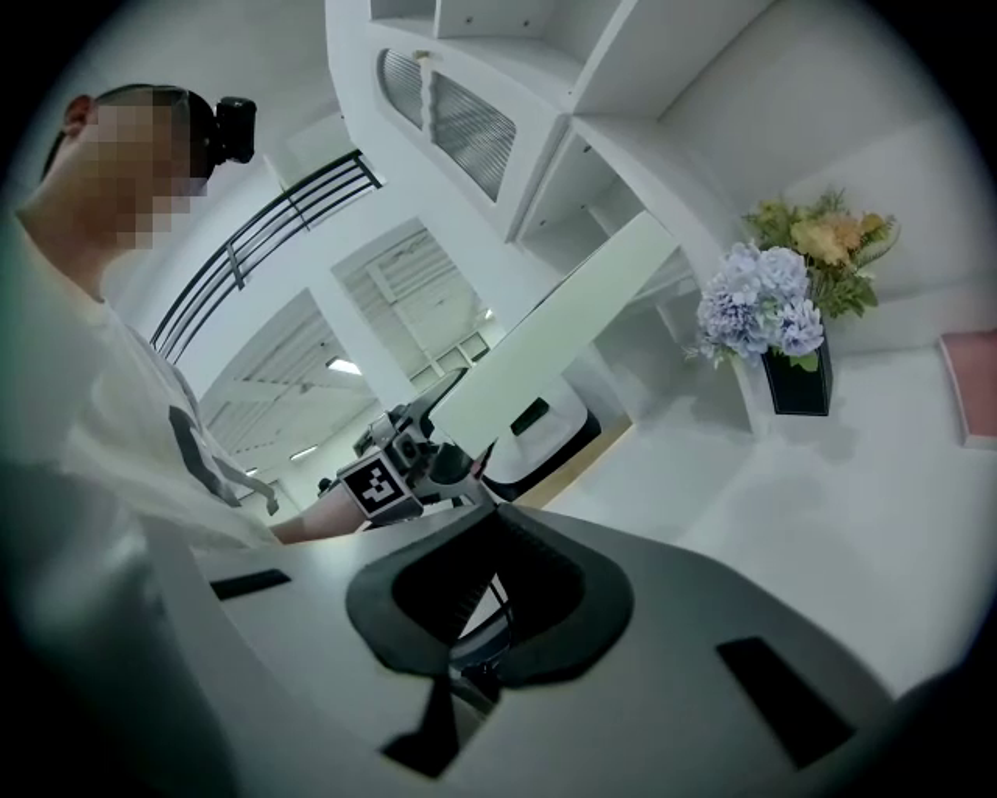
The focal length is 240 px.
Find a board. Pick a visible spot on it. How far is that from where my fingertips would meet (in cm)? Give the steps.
Where the fingertips would meet: pixel (482, 503), depth ≈ 10.7 cm
Board: pixel (560, 320), depth ≈ 21.1 cm
Forward = object depth − fingertip depth = 21.1 − 10.7 = 10.4 cm
Right of the fingertips ≈ 6.5 cm
Down from the fingertips ≈ -12.0 cm
Total distance = √(forward² + right² + down²) = √(10.4² + 6.5² + (-12.0)²) = 17.2 cm
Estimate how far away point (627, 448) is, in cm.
44.3
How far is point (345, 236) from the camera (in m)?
1.43
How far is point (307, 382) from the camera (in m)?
2.91
